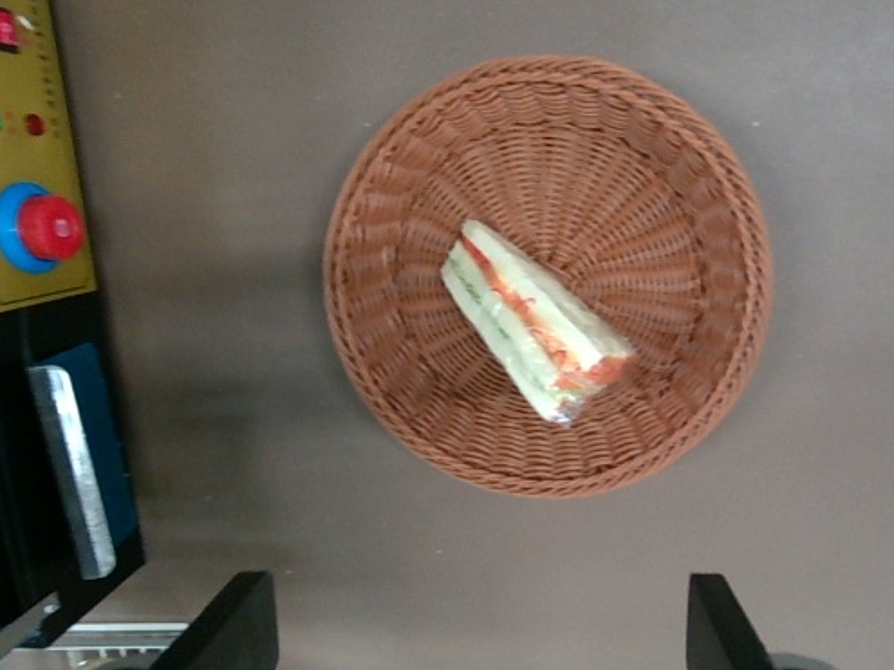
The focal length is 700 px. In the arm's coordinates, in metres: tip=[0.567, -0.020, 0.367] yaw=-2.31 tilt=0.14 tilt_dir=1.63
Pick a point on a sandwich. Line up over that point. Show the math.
Sandwich: at (535, 324)
Where the gripper would land: (557, 334)
Error right in the picture ≈ -0.014 m
Error up in the picture ≈ 0.003 m
Picture right, in the arm's axes = (cos(yaw), sin(yaw)) = (cos(-2.31), sin(-2.31)) = (-0.674, -0.739)
Picture up, in the arm's axes = (-sin(yaw), cos(yaw)) = (0.739, -0.674)
Move = error right × picture right + error up × picture up = -0.014 × (-0.674, -0.739) + 0.003 × (0.739, -0.674) = (0.012, 0.008) m
Goal = tip + move = (0.567, -0.020) + (0.012, 0.008) = (0.579, -0.012) m
Distance to move = √(0.012² + 0.008²) = 0.014 m
Lined up before moving (within 0.02 m)? 0.014 < 0.02, so yes
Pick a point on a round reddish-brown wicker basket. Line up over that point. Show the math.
Round reddish-brown wicker basket: at (391, 188)
Where the gripper would land: (557, 334)
Error right in the picture ≈ -0.116 m
Error up in the picture ≈ 0.083 m
Picture right, in the arm's axes = (cos(yaw), sin(yaw)) = (cos(-2.31), sin(-2.31)) = (-0.674, -0.739)
Picture up, in the arm's axes = (-sin(yaw), cos(yaw)) = (0.739, -0.674)
Move = error right × picture right + error up × picture up = -0.116 × (-0.674, -0.739) + 0.083 × (0.739, -0.674) = (0.140, 0.030) m
Goal = tip + move = (0.567, -0.020) + (0.140, 0.030) = (0.707, 0.010) m
Distance to move = √(0.140² + 0.030²) = 0.143 m
Lined up before moving (within 0.02 m)? 0.143 ≥ 0.02, so no
